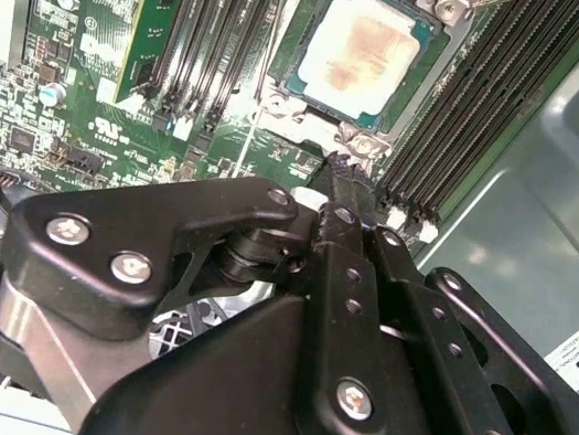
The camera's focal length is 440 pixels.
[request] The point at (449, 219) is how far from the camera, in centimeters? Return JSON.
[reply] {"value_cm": 24.0}
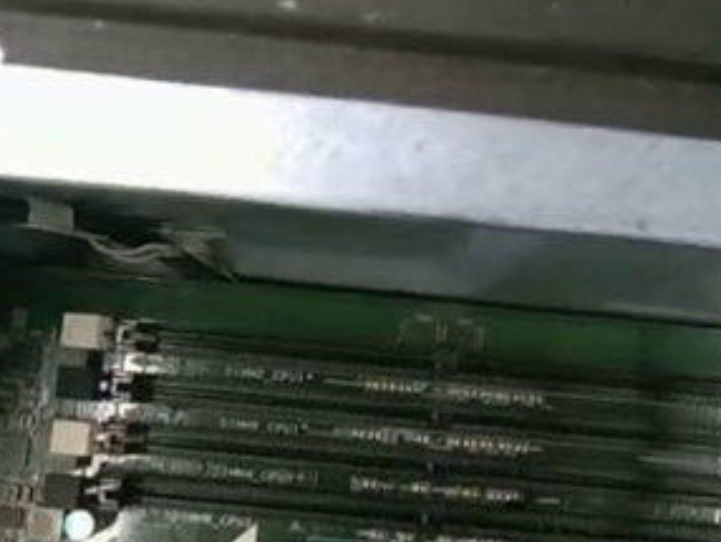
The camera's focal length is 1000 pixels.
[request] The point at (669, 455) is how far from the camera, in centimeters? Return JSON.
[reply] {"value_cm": 20.1}
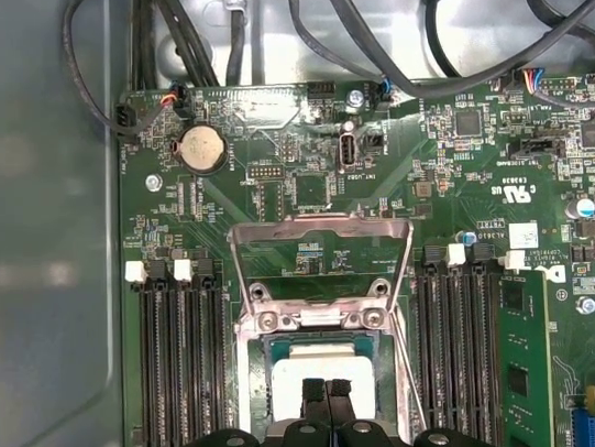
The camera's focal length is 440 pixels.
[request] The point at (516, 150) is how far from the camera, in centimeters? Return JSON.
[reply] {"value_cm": 19.9}
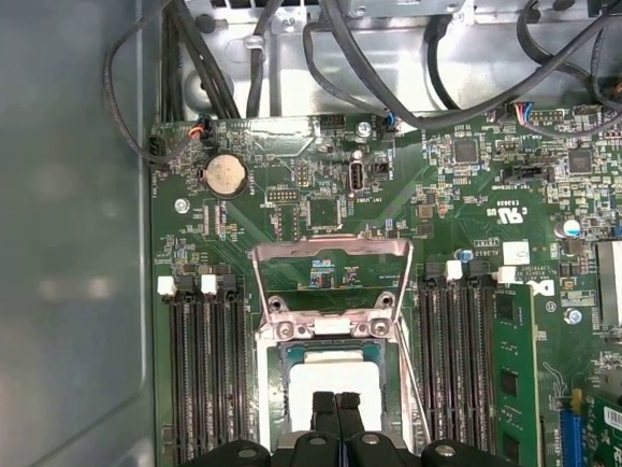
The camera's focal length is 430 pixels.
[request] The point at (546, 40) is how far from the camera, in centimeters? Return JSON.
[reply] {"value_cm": 23.7}
